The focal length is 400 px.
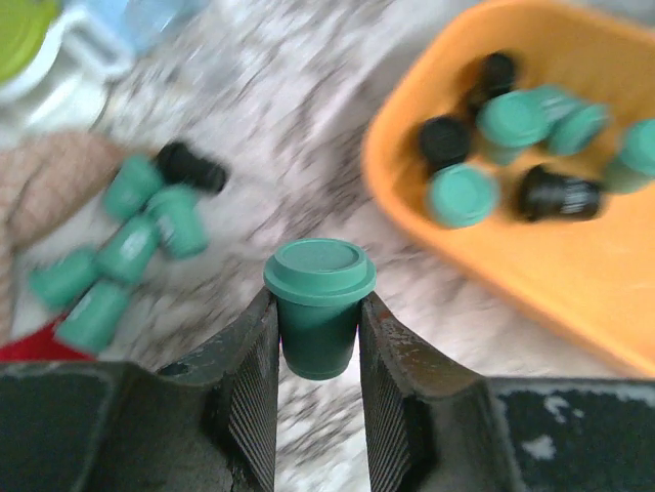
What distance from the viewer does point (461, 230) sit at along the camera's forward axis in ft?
0.85

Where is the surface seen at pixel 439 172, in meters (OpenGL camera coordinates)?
(0.065, 0.043, -0.233)

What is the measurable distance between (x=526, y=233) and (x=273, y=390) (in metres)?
0.21

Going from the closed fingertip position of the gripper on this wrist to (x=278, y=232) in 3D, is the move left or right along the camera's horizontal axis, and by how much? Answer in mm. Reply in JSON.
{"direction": "left", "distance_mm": 28}

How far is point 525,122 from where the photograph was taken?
0.23 meters

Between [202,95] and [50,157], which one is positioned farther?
[202,95]

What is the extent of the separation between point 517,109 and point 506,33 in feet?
0.18

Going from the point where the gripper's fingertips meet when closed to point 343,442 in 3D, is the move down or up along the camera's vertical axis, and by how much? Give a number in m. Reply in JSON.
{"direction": "down", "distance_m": 0.098}

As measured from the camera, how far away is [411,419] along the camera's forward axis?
0.169ft

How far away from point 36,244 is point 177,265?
4.84 inches

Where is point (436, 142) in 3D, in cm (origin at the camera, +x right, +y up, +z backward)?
(6.4, 6.1, -23.5)

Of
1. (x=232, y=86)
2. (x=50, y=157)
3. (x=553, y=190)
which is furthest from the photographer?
(x=232, y=86)

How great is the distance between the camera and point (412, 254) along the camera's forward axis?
0.26 metres

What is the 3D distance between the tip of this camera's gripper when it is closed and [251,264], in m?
0.14

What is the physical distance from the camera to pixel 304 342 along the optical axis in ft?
0.44

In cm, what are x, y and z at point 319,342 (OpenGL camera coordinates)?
(-0.2, -3.2, -13.4)

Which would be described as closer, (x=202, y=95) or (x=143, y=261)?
(x=143, y=261)

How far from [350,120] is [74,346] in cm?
24.3

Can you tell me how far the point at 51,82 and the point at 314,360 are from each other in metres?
0.31

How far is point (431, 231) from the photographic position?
200 millimetres

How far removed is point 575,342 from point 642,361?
55 mm

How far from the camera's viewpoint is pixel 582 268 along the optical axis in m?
0.24

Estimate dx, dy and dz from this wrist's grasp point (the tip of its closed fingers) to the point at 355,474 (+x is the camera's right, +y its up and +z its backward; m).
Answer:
(0.023, -0.114, -0.082)

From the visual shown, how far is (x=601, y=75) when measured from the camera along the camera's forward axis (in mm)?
242

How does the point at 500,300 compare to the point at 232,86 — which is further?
the point at 232,86

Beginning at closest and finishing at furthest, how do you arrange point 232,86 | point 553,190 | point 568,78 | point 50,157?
point 553,190 → point 568,78 → point 50,157 → point 232,86

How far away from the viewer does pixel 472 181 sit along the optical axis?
0.23 metres
